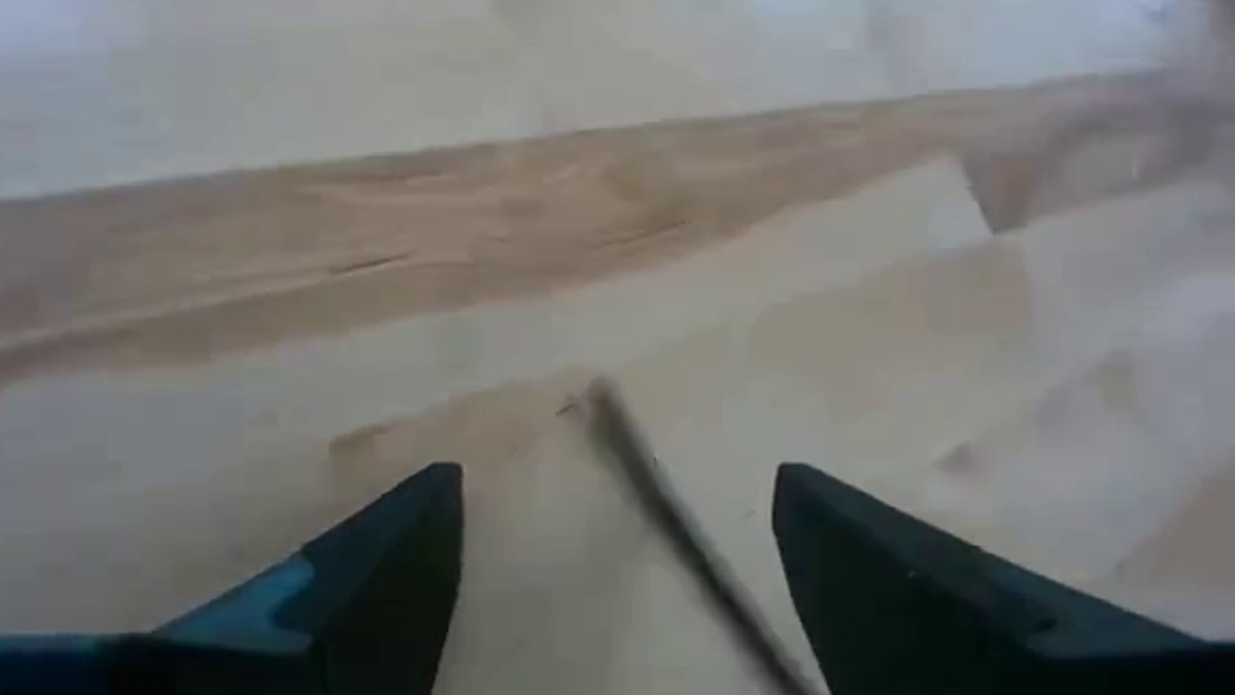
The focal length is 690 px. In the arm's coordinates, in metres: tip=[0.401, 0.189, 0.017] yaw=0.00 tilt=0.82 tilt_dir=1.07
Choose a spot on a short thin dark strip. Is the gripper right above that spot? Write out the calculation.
Short thin dark strip: pixel (610, 422)
Spot straight below the gripper: (592, 501)
Gap right in the picture ≈ 0.004 m
Gap up in the picture ≈ 0.014 m
Picture right, in the arm's axes = (cos(yaw), sin(yaw)) = (cos(0.00), sin(0.00)) = (1.000, 0.000)
Picture up, in the arm's axes = (-sin(yaw), cos(yaw)) = (0.000, 1.000)
Move = gap right · picture right + gap up · picture up = 0.004 · (1.000, 0.000) + 0.014 · (0.000, 1.000) = (0.004, 0.014) m
Goal = tip + move = (0.401, 0.189) + (0.004, 0.014) = (0.405, 0.203) m
Distance to move = √(0.004² + 0.014²) = 0.015 m
Lined up (within 0.02 m)? 0.015 < 0.02, so yes
